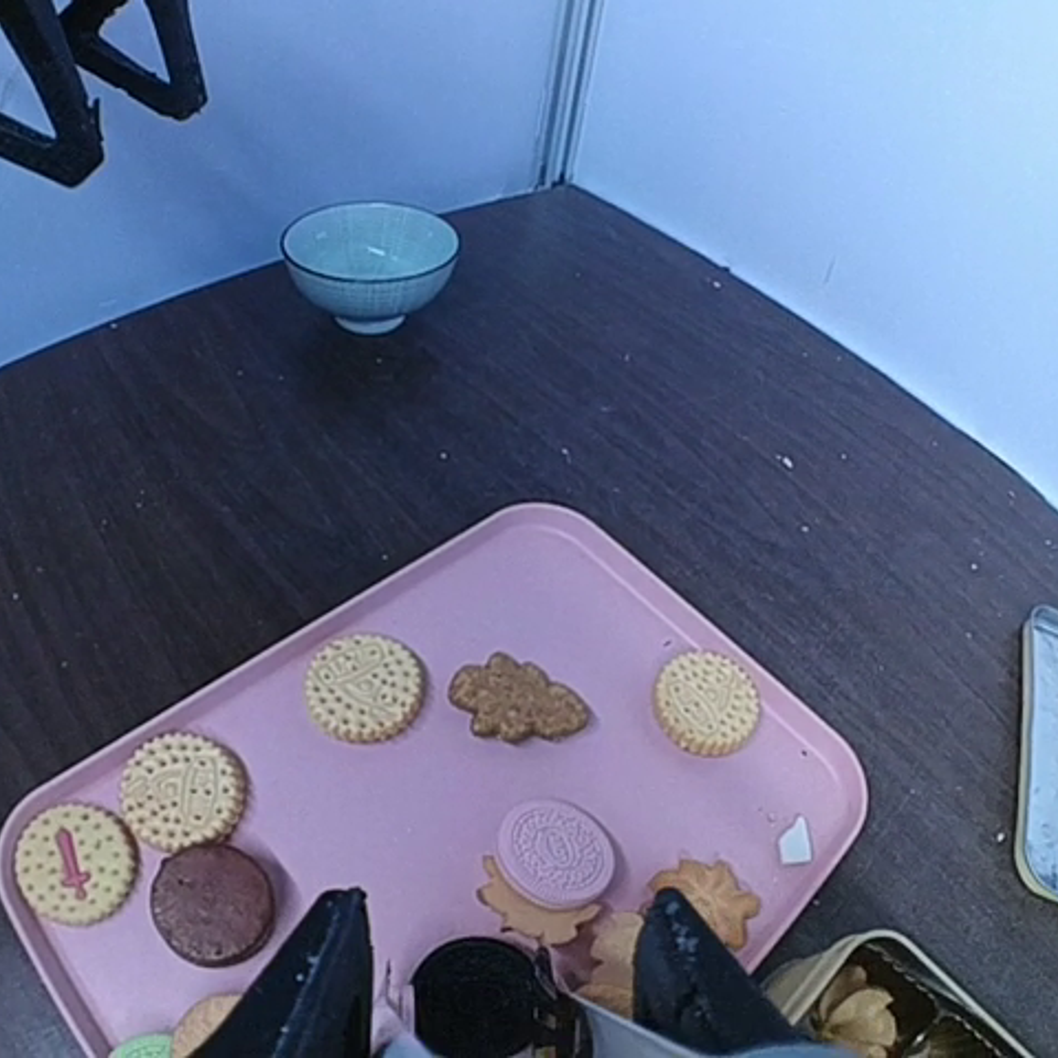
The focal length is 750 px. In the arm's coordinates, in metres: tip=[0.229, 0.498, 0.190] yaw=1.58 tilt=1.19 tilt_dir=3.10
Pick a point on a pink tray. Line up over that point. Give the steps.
Pink tray: at (397, 816)
Spot straight below the gripper: (449, 1028)
Offset right in the picture ~ -0.020 m
Offset up in the picture ~ 0.081 m
Picture right, in the arm's axes = (cos(yaw), sin(yaw)) = (cos(1.58), sin(1.58)) = (-0.009, 1.000)
Picture up, in the arm's axes = (-sin(yaw), cos(yaw)) = (-1.000, -0.009)
Move = offset right * picture right + offset up * picture up = -0.020 * (-0.009, 1.000) + 0.081 * (-1.000, -0.009) = (-0.081, -0.021) m
Target = tip + move = (0.229, 0.498) + (-0.081, -0.021) = (0.148, 0.477) m
Distance to move = sqrt((-0.081)**2 + (-0.021)**2) = 0.084 m
Lined up to begin with (within 0.02 m)? 0.084 >= 0.02, so no
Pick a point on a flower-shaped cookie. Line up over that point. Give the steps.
Flower-shaped cookie: at (514, 704)
Spot straight below the gripper: (449, 1028)
Offset right in the picture ~ 0.023 m
Offset up in the picture ~ 0.128 m
Picture right, in the arm's axes = (cos(yaw), sin(yaw)) = (cos(1.58), sin(1.58)) = (-0.009, 1.000)
Picture up, in the arm's axes = (-sin(yaw), cos(yaw)) = (-1.000, -0.009)
Move = offset right * picture right + offset up * picture up = 0.023 * (-0.009, 1.000) + 0.128 * (-1.000, -0.009) = (-0.128, 0.022) m
Target = tip + move = (0.229, 0.498) + (-0.128, 0.022) = (0.101, 0.520) m
Distance to move = sqrt((-0.128)**2 + 0.022**2) = 0.130 m
Lined up to begin with (within 0.02 m)? 0.130 >= 0.02, so no
